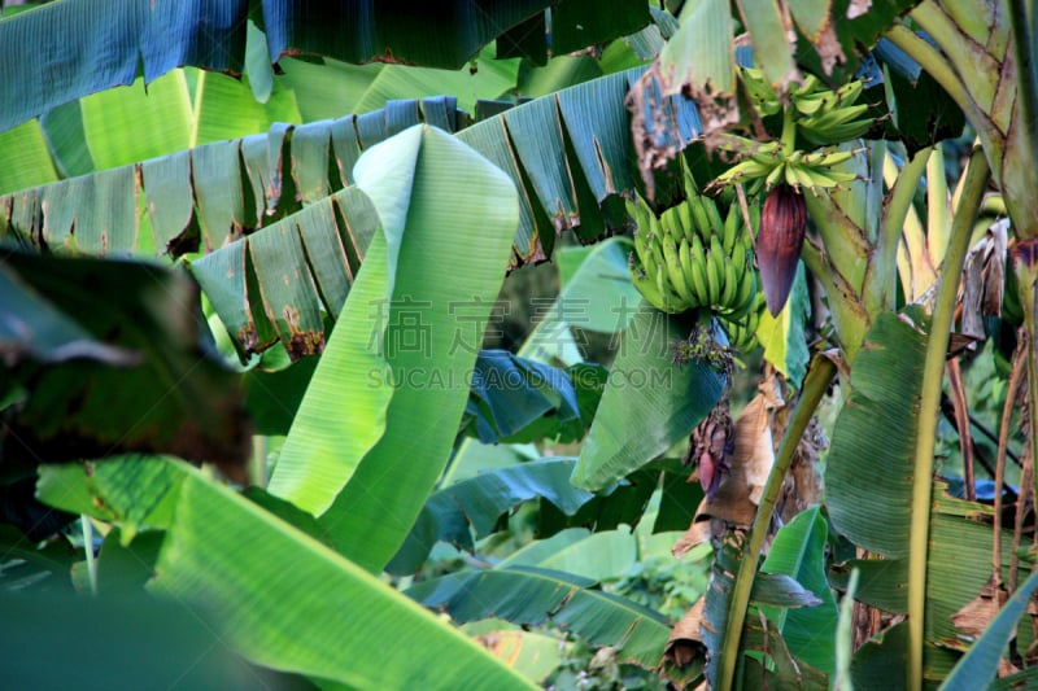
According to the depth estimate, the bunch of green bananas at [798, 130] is 2.67 m from the camera.
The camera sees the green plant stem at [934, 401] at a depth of 2.79 m.
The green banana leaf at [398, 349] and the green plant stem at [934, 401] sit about 1.21 m from each other.
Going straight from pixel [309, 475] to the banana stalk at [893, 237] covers 1.52 m.
